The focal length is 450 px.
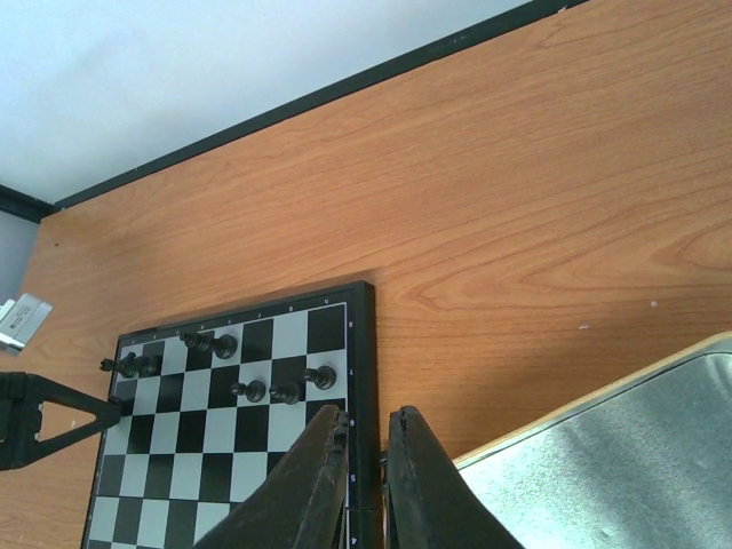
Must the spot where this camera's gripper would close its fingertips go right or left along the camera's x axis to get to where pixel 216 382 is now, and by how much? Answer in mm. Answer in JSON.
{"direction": "left", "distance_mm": 117}

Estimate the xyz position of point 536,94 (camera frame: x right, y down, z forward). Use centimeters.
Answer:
(11.7, -12.1, 30.3)

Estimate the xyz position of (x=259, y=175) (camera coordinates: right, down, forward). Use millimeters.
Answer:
(-102, -93, 429)

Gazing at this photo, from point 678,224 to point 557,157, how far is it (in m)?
0.080

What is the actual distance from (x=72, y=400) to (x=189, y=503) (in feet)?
0.422

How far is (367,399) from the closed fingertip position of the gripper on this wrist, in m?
0.192

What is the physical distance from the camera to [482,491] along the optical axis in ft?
0.789

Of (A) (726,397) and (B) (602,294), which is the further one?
(B) (602,294)

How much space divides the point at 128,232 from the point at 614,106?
1.640ft

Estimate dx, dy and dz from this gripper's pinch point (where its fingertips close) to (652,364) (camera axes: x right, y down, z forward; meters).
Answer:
(0.136, 0.012, 0.117)

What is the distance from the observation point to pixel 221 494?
311mm

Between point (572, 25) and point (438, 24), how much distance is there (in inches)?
4.54

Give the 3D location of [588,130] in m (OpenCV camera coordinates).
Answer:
(0.139, -0.088, 0.276)

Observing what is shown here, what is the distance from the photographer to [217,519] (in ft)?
1.004

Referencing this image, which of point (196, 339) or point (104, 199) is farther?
point (104, 199)

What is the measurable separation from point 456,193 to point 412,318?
0.301 ft

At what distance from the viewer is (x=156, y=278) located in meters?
0.463

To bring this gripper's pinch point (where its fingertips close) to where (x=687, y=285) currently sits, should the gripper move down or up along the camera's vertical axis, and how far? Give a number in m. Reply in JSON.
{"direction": "up", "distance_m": 0.026}

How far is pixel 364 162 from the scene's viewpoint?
36.4cm

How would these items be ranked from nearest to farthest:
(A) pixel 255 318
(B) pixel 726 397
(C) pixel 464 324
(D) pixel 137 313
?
(B) pixel 726 397, (C) pixel 464 324, (A) pixel 255 318, (D) pixel 137 313

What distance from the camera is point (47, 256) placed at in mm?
612

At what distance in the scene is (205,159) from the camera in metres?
0.485

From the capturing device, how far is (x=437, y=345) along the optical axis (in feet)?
0.930

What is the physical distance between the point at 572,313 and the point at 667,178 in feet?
0.299

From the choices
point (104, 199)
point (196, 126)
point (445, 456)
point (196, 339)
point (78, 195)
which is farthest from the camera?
point (78, 195)

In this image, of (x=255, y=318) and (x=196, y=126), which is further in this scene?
(x=196, y=126)

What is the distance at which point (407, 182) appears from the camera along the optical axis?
33.6cm
